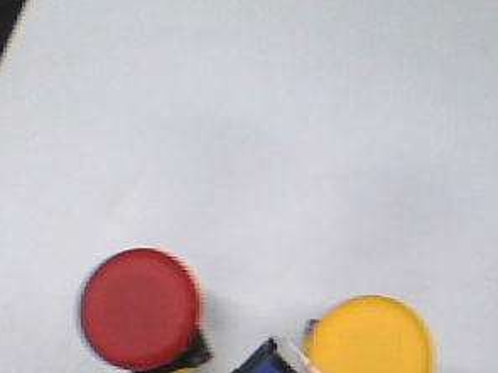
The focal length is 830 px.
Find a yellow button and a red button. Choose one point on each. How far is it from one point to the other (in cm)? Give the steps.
Yellow button: at (370, 345), depth ≈ 25.3 cm
Red button: at (142, 296), depth ≈ 25.8 cm
Offset in the image plane ≈ 7.2 cm
Depth offset = 25.8 - 25.3 = 0.5 cm
Straight-line distance = √(offset in the image plane² + depth offset²) = √(7.2² + 0.5²) = 7.2 cm
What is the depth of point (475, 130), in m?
0.34
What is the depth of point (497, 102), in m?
0.34
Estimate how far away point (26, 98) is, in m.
0.35
